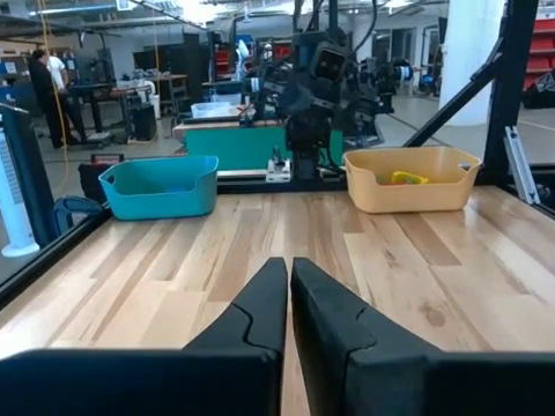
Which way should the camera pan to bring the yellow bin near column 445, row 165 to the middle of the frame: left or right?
Right.
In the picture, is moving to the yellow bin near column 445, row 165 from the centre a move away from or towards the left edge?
Away from.
